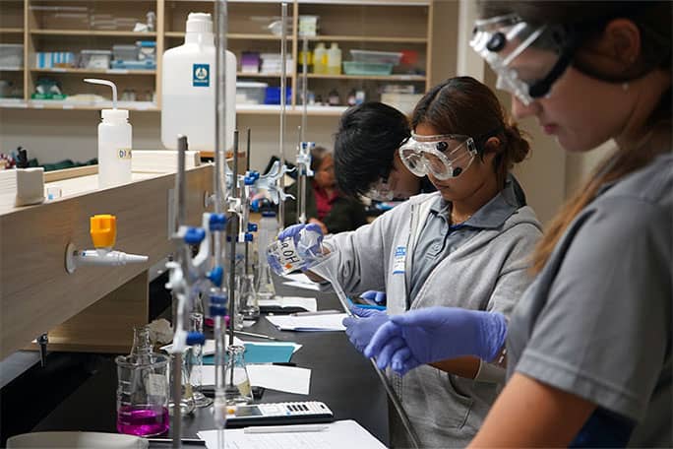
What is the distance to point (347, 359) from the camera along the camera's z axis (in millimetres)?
2186

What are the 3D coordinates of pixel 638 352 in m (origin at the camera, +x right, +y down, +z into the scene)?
(0.31, 0.13, 0.83)

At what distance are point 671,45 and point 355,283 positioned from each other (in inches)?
65.2

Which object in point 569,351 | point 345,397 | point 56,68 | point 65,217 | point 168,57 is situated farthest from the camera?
point 56,68

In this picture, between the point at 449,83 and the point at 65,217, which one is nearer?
the point at 65,217

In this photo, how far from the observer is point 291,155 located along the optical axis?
22.9 feet

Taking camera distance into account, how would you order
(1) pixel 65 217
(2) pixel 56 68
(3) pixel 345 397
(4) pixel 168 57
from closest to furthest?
(1) pixel 65 217 < (3) pixel 345 397 < (4) pixel 168 57 < (2) pixel 56 68

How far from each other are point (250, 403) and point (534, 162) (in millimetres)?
4408

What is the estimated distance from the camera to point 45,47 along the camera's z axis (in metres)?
6.63

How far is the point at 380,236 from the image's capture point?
2398 mm

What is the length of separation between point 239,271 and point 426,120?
97 centimetres

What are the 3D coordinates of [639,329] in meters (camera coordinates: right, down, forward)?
(0.31, 0.11, 0.82)

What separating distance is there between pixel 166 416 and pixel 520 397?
891 mm

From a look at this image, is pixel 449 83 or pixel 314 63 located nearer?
pixel 449 83

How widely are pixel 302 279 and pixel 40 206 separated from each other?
230cm

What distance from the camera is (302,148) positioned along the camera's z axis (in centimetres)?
323

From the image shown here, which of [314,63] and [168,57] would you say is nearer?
[168,57]

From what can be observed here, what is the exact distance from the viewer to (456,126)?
2.03m

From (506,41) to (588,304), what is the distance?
0.34 m

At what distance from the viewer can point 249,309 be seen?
8.82 ft

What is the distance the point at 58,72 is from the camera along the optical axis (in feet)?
21.6

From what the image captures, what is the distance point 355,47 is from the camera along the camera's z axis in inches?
264

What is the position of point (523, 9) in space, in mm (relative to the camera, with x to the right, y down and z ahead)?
(219, -251, 927)
